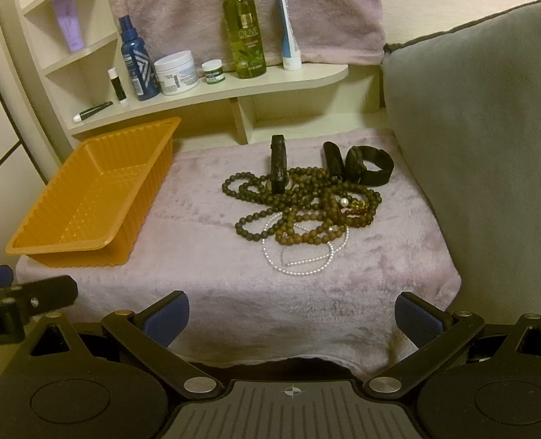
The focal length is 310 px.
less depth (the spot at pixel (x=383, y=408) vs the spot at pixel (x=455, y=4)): The spot at pixel (x=383, y=408)
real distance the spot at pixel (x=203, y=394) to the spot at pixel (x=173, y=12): 519 millimeters
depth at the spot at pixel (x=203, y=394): 54 millimeters
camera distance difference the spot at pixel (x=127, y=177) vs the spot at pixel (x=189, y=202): 77 millimeters
